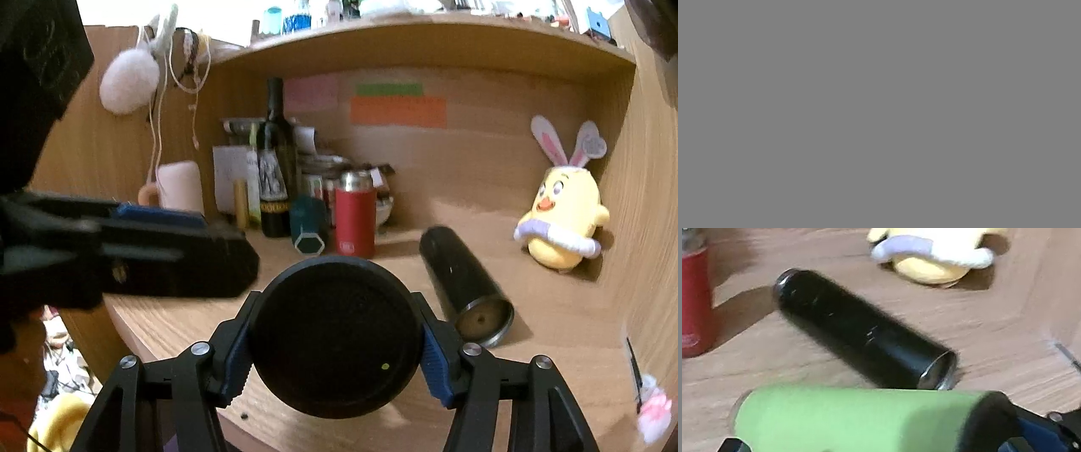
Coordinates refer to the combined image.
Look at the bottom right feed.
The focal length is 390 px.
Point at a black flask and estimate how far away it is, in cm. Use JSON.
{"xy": [864, 332], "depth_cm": 34.8}
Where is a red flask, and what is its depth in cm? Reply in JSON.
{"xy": [682, 298], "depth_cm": 32.1}
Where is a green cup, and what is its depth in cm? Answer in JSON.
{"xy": [857, 450], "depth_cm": 17.1}
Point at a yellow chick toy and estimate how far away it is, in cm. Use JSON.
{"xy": [937, 231], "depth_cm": 50.0}
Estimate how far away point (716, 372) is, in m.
0.347
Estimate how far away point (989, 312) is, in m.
0.531
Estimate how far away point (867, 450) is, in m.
0.166
